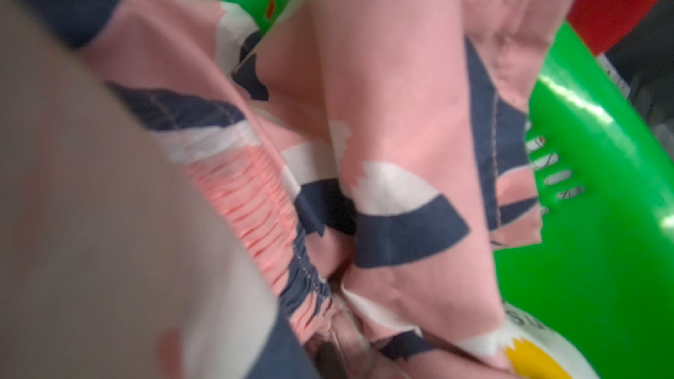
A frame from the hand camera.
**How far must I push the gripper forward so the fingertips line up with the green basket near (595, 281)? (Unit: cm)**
0.9 centimeters more.

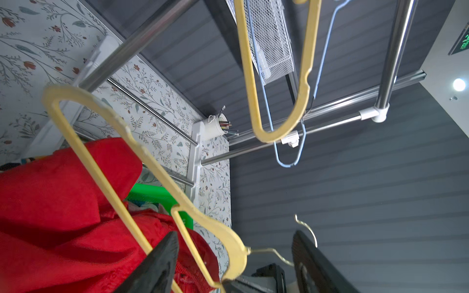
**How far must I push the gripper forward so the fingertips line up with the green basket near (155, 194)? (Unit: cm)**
22.5 centimeters more.

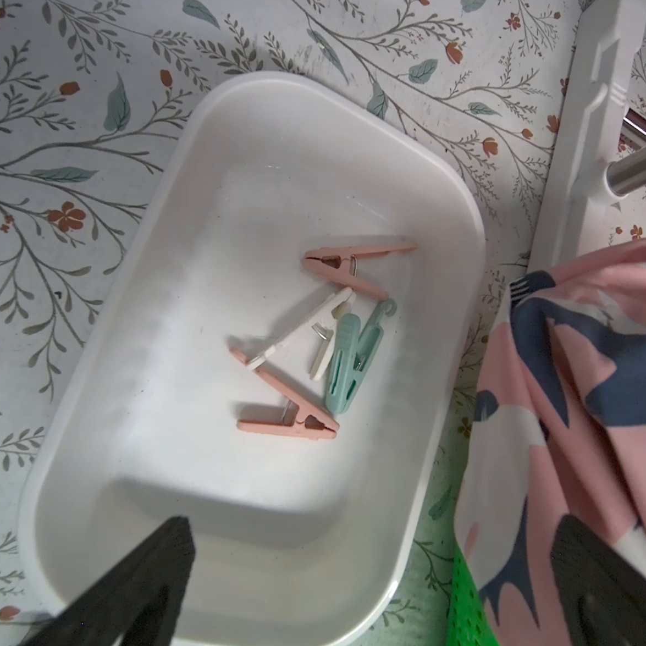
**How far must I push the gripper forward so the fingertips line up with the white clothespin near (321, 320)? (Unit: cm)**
14.2 centimeters more.

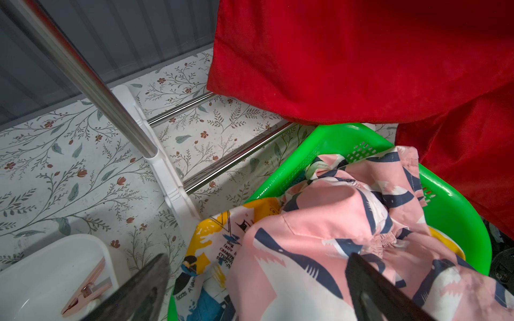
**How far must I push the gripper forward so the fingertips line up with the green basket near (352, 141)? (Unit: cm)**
22.8 centimeters more.

